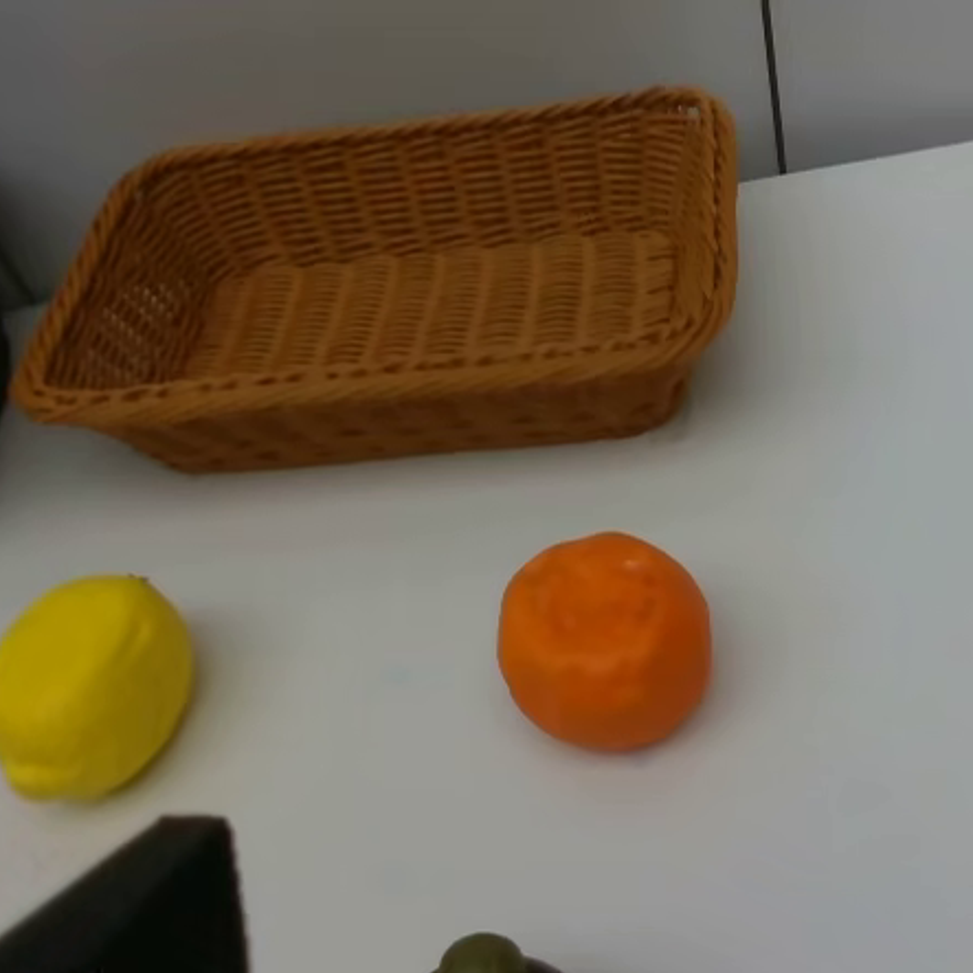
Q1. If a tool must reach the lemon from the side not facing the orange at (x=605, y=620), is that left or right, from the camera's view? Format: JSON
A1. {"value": "left"}

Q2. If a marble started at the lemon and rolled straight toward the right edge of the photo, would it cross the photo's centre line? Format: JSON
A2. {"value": "yes"}

